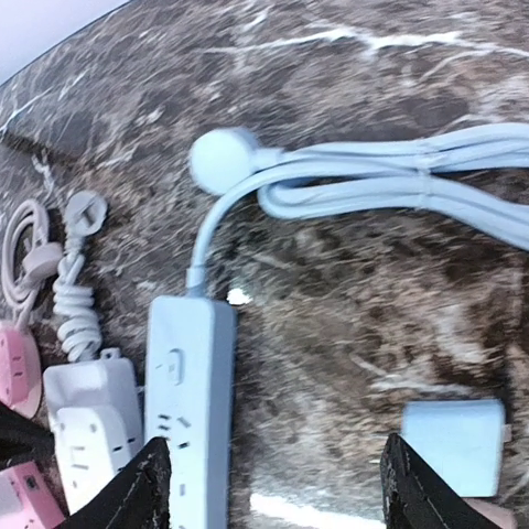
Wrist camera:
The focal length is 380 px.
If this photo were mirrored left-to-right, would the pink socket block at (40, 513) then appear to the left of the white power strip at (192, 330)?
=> no
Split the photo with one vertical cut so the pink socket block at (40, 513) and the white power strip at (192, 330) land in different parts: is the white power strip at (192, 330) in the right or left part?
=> right
